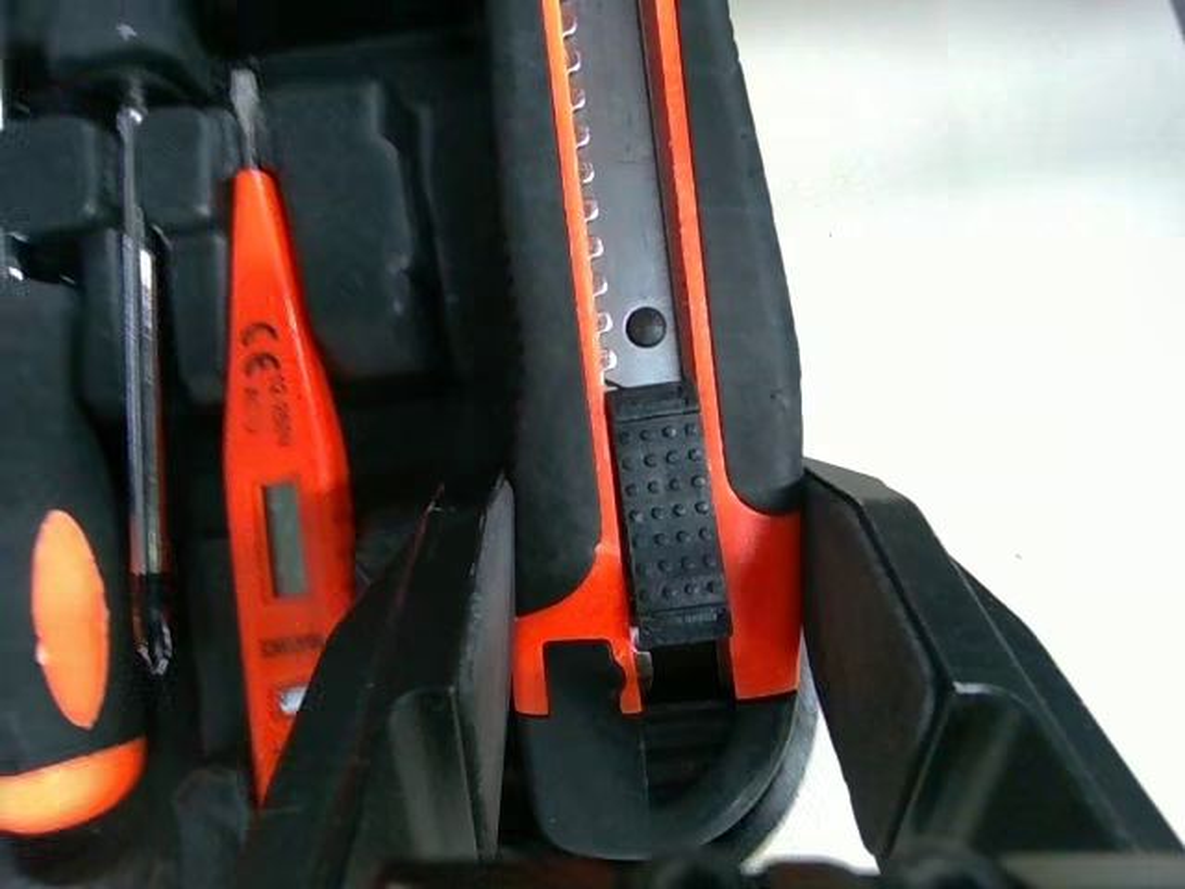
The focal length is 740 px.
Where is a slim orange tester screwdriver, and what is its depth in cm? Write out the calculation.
Position in the image: (269, 445)
Edge pixels: (224, 438), (340, 428)
Span in pixels = √((340 - 224)² + (438 - 428)²) = 116 px
Actual span ≈ 1.7 cm
Distance = focal length × actual span / span in pixels = 740 × 1.7 / 116 = 10.8 cm
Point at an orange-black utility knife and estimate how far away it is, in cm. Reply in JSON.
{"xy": [639, 354], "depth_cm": 10.2}
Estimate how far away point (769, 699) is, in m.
0.10
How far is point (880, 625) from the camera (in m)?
0.07
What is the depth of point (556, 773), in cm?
9.6
